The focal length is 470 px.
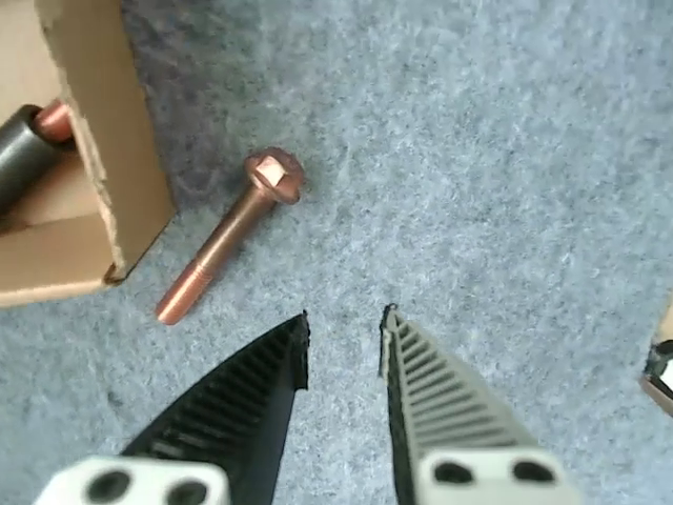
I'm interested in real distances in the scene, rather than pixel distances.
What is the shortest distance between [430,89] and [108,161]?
0.309 feet

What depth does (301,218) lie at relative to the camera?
0.534 ft

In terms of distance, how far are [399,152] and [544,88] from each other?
0.158ft

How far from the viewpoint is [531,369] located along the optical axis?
0.633 feet

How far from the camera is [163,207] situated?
0.152m

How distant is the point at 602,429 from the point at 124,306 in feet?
0.672

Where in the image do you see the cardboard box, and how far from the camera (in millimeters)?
(105, 137), 113 millimeters

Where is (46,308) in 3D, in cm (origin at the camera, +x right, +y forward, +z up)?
(-10.6, 17.5, -2.1)

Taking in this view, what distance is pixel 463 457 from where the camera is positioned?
0.077m

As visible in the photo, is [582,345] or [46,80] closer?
[46,80]

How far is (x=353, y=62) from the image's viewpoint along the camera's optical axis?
14.3 centimetres

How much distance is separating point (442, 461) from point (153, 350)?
13.9cm

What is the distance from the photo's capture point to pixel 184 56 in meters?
0.141

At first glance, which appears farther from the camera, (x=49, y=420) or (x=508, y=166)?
(x=49, y=420)

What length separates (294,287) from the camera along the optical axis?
0.174 m

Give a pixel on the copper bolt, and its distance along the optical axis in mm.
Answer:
(226, 244), 160 mm

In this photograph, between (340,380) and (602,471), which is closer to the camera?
(340,380)

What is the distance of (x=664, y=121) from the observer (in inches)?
6.02

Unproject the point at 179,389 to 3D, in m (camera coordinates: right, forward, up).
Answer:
(-0.063, 0.192, -0.055)
